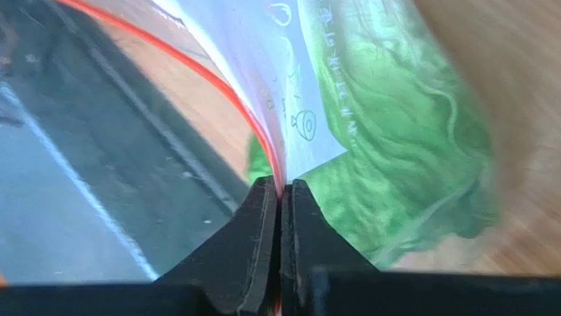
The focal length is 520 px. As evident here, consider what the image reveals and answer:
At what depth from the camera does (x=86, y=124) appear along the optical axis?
51.8 centimetres

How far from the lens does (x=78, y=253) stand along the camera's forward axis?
0.580 metres

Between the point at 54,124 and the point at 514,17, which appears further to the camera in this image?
the point at 54,124

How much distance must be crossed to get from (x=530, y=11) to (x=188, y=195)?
1.012 feet

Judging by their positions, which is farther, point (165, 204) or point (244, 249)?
point (165, 204)

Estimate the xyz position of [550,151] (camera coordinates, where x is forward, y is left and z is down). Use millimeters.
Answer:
(293, -154, -4)

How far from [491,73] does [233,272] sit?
26.2cm

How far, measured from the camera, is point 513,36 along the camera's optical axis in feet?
0.943

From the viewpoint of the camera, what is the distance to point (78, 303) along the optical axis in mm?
34

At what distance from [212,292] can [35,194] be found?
0.584 m

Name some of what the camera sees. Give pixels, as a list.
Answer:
- green cabbage [398,132]

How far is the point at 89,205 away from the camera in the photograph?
548mm

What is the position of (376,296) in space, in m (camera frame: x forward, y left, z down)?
(0.034, -0.006, 0.009)

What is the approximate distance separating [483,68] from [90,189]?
0.407 metres

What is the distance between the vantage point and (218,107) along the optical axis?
0.422 metres

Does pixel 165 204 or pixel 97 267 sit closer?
pixel 165 204

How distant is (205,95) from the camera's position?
0.427 meters

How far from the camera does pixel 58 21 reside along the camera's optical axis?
0.506 metres
